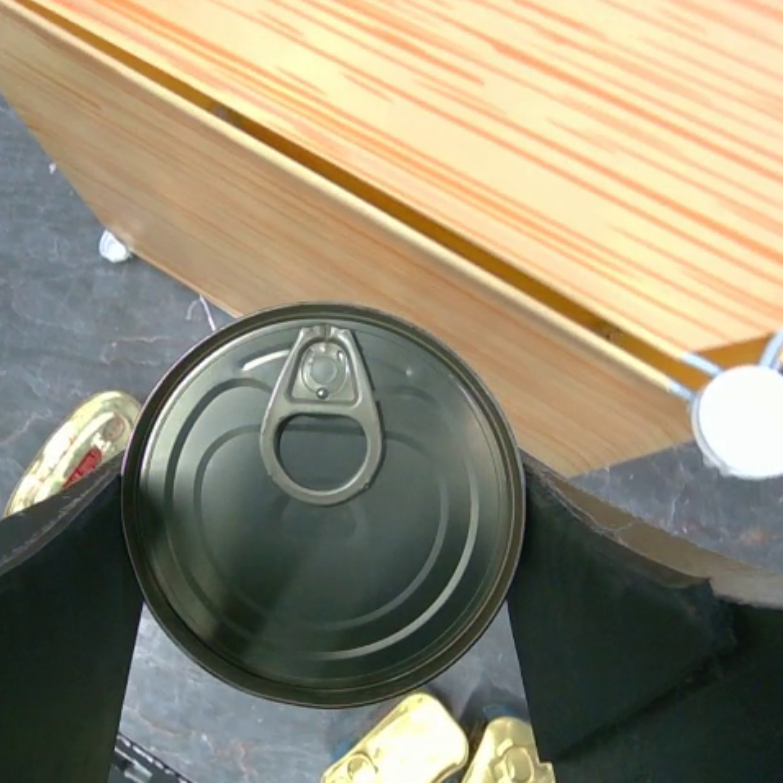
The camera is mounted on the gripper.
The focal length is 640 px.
Tell me how wide the dark round tin at column 325, row 475 is. I need it in cm. Digits only.
=> 7.3
